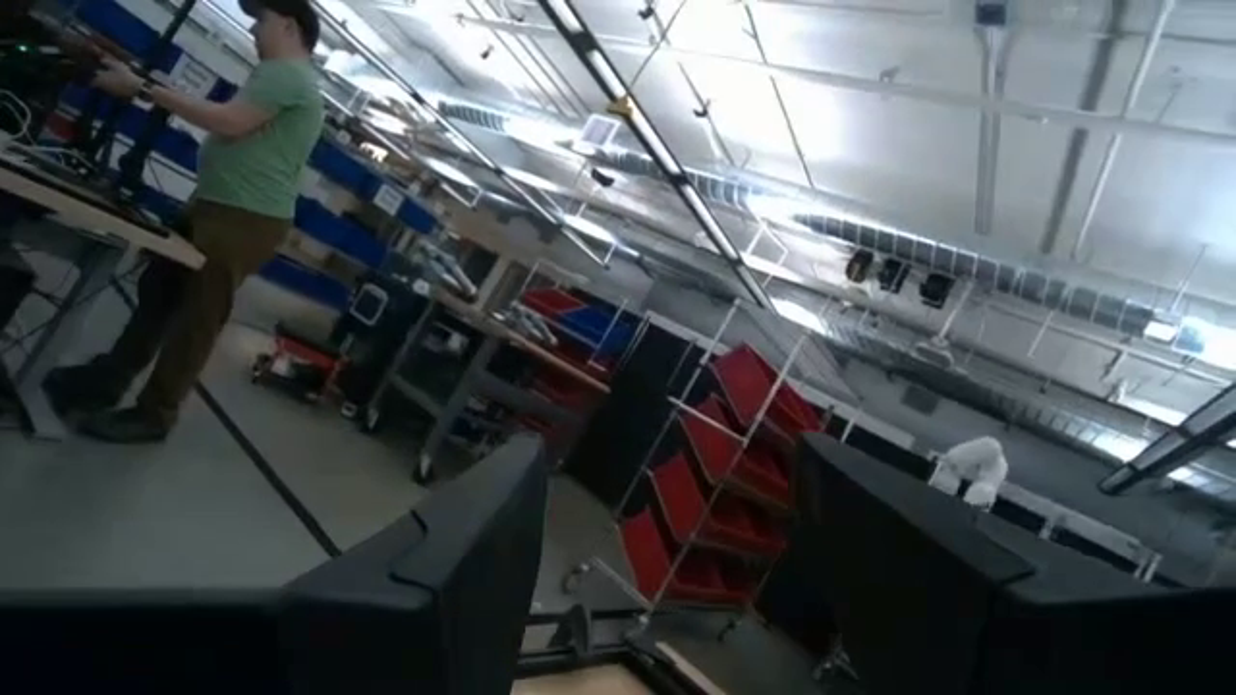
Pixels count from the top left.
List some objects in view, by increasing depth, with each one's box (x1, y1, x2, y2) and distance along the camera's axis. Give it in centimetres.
1. wooden workbench: [0, 156, 205, 268]; 165.3 cm
2. red bin rack: [618, 346, 823, 610]; 298.4 cm
3. red plastic bin: [713, 346, 821, 436]; 301.5 cm
4. red plastic bin: [622, 510, 755, 604]; 308.9 cm
5. red plastic bin: [680, 396, 792, 508]; 316.2 cm
6. red plastic bin: [653, 454, 784, 556]; 316.8 cm
7. wooden workbench: [435, 290, 610, 394]; 365.7 cm
8. red plastic bin: [529, 375, 599, 411]; 409.8 cm
9. blue storage bin: [309, 139, 377, 199]; 483.4 cm
10. blue storage bin: [259, 255, 350, 311]; 485.9 cm
11. blue storage bin: [295, 197, 386, 268]; 486.4 cm
12. blue storage bin: [558, 305, 633, 357]; 533.8 cm
13. blue storage bin: [398, 199, 438, 234]; 535.2 cm
14. red plastic bin: [521, 288, 585, 319]; 542.1 cm

